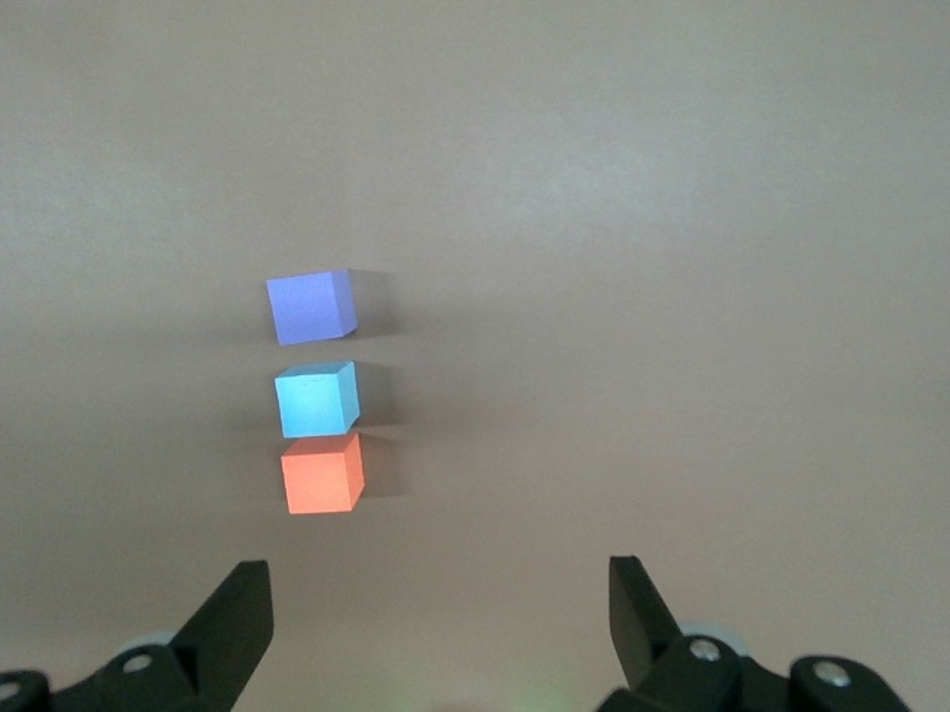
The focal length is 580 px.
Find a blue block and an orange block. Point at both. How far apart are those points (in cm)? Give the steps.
Blue block: pixel (318, 399), depth ~ 53.6 cm
Orange block: pixel (321, 466), depth ~ 55.7 cm
Offset in the image plane ~ 6.6 cm
Depth offset = 55.7 - 53.6 = 2.1 cm
Straight-line distance = sqrt(offset in the image plane**2 + depth offset**2) = sqrt(6.6**2 + 2.1**2) = 6.9 cm
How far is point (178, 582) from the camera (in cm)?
65.0
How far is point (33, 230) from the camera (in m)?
0.571
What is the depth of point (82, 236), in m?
0.571
